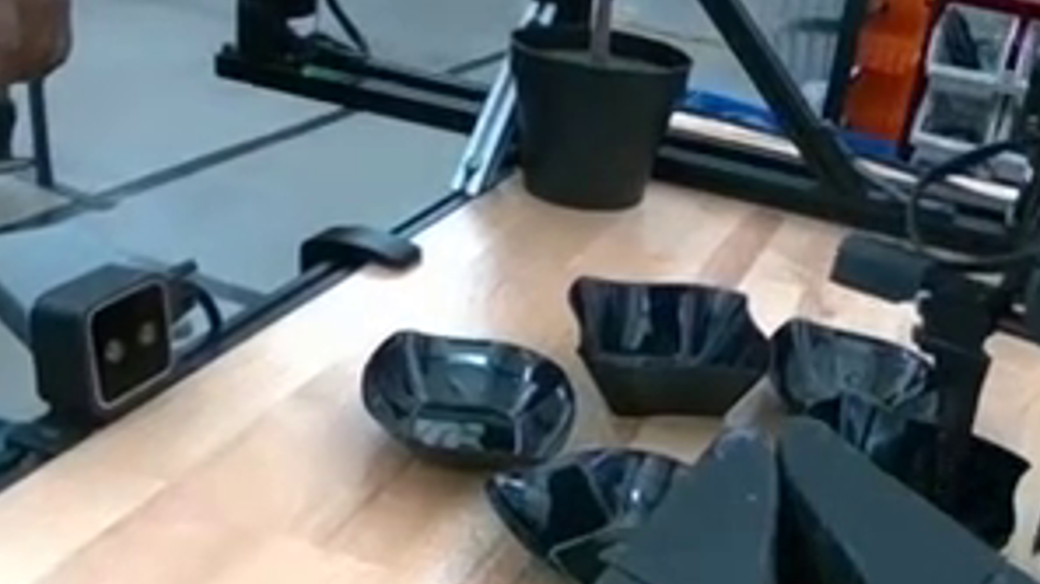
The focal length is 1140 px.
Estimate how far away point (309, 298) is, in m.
0.567
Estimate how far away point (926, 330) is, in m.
0.428
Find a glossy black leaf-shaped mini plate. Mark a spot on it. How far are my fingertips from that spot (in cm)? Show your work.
Where the fingertips would meet: pixel (759, 463), depth ≈ 10.9 cm
Glossy black leaf-shaped mini plate: pixel (470, 400), depth ≈ 46.4 cm
Forward = object depth - fingertip depth = 46.4 - 10.9 = 35.5 cm
Right of the fingertips ≈ -8.3 cm
Down from the fingertips ≈ 3.5 cm
Total distance = √(forward² + right² + down²) = √(35.5² + (-8.3)² + 3.5²) = 36.6 cm
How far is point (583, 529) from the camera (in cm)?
38.9
